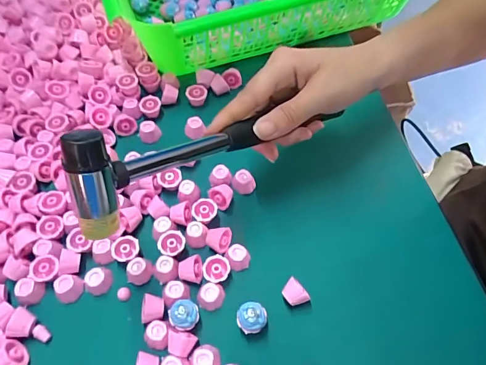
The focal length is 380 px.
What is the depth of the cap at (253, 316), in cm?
26.9
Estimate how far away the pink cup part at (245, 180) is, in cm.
33.1
